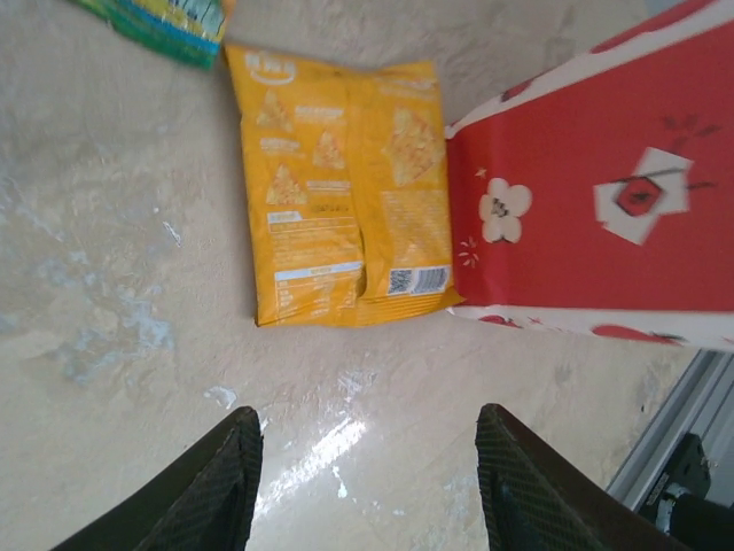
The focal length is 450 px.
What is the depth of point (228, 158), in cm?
21.5
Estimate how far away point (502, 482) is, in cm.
8.0
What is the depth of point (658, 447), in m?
0.448
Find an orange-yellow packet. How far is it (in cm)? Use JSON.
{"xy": [345, 152], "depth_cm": 23.4}
